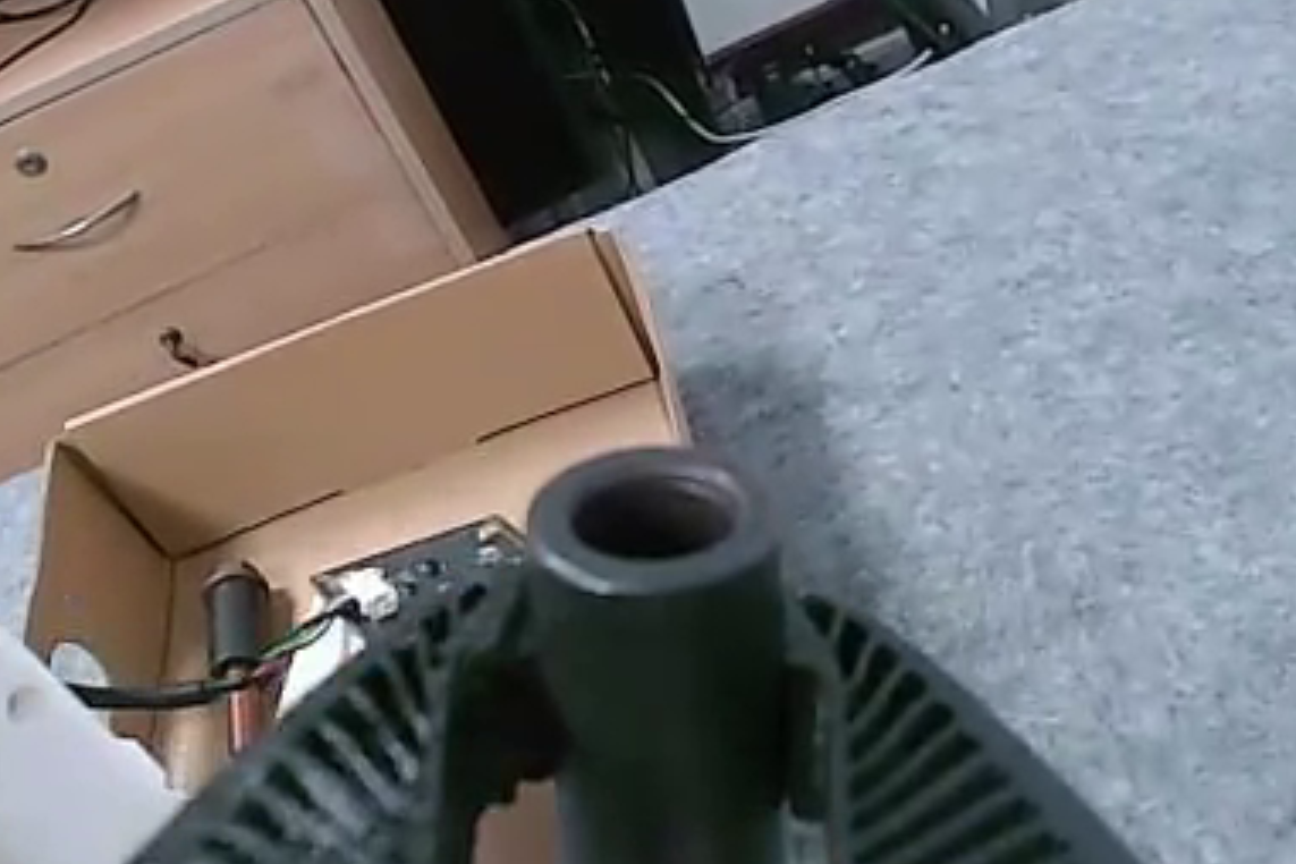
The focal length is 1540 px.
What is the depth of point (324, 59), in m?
1.282
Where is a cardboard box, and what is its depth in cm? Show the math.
Position in the image: (413, 413)
Opposite edges: (36, 588), (658, 340)
Size in pixels = sqrt((658 - 36)**2 + (588 - 340)**2) = 670 px
Physical size ~ 20.0 cm
Distance from the camera = focal length * physical size / size in pixels = 1540 * 20.0 / 670 = 46.0 cm
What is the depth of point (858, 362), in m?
0.497
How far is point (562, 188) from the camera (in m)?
1.778
